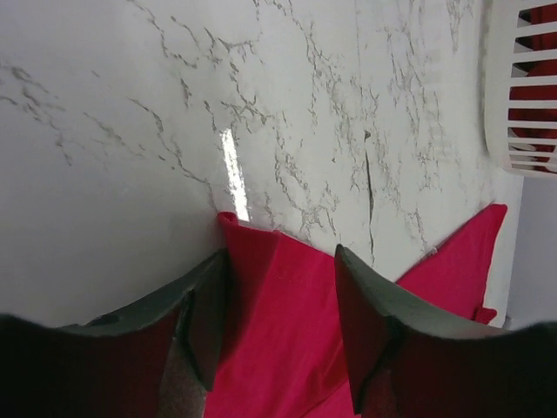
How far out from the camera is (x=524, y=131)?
352 mm

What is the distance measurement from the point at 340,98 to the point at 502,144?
279mm

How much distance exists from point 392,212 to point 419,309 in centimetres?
19.0

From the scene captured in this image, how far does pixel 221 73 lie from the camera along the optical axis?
0.443 ft

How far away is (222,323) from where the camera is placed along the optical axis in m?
0.134

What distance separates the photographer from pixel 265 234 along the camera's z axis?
5.60 inches

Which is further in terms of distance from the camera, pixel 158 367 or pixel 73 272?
pixel 73 272

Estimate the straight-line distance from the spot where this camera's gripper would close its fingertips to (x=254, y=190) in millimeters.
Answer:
32

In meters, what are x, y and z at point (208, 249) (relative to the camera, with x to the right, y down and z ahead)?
(-0.032, 0.017, 0.146)

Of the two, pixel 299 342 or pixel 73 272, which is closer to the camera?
pixel 73 272

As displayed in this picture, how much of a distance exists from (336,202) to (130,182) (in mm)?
123

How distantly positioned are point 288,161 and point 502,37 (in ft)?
0.949

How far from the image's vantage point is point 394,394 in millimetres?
69

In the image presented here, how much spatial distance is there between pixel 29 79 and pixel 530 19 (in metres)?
0.398

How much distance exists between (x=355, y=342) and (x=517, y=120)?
35.2 cm

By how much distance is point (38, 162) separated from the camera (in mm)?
97

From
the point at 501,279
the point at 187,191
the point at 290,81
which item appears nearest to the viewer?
the point at 187,191

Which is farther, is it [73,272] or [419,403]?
[73,272]

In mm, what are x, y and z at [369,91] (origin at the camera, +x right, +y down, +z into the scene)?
(53, -74, 211)

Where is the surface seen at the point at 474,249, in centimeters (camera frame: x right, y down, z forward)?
(24.3, 5.0, 43.1)

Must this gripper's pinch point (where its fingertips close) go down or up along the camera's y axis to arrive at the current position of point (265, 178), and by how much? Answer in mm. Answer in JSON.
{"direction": "up", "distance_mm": 33}

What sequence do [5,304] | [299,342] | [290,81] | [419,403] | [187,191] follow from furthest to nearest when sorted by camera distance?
[299,342], [290,81], [187,191], [5,304], [419,403]

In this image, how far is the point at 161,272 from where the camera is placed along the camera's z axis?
13.2cm

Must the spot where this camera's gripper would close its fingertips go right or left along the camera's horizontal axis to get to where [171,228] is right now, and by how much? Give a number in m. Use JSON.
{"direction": "left", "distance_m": 0.041}

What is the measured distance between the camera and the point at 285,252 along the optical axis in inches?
6.63

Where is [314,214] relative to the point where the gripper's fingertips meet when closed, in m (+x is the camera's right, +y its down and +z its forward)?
(0.019, -0.016, 0.045)

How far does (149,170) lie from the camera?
12.1 cm
